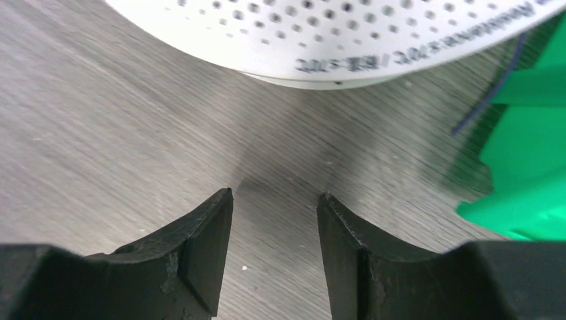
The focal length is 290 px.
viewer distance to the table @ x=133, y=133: 159 mm
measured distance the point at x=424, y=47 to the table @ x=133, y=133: 146 mm
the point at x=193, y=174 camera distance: 160 mm
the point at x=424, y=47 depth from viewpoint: 74 mm
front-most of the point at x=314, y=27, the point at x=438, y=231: the point at x=314, y=27
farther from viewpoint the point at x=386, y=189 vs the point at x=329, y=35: the point at x=386, y=189
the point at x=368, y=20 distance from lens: 74 mm
